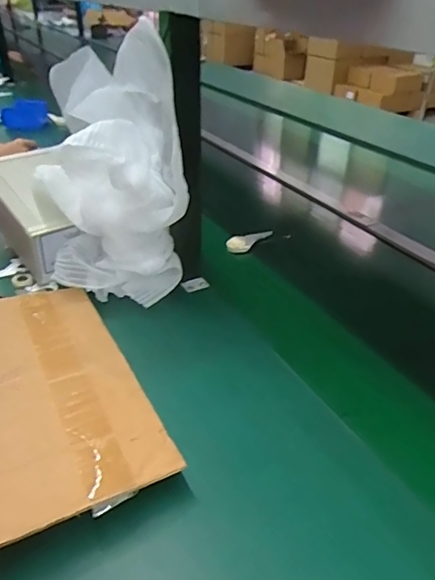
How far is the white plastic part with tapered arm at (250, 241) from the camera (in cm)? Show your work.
Edge pixels: (225, 242), (271, 235)
Actual span ≈ 9.4 cm
Apparent span = √((271 - 225)² + (242 - 235)²) = 47 px
Focal length ≈ 470 px
Distance from the camera = focal length × actual span / apparent span = 470 × 9.4 / 47 = 94.0 cm
